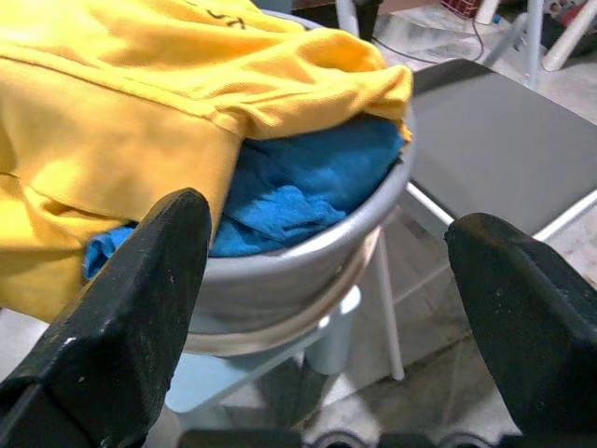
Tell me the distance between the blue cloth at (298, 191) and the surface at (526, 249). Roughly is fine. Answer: approx. 17cm
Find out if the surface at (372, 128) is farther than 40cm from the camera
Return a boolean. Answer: false
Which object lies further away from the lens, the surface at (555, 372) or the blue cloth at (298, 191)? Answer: the blue cloth at (298, 191)
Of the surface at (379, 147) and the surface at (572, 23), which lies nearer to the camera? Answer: the surface at (379, 147)
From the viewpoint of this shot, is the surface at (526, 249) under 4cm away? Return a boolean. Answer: false
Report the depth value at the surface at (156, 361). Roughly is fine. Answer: approx. 7cm
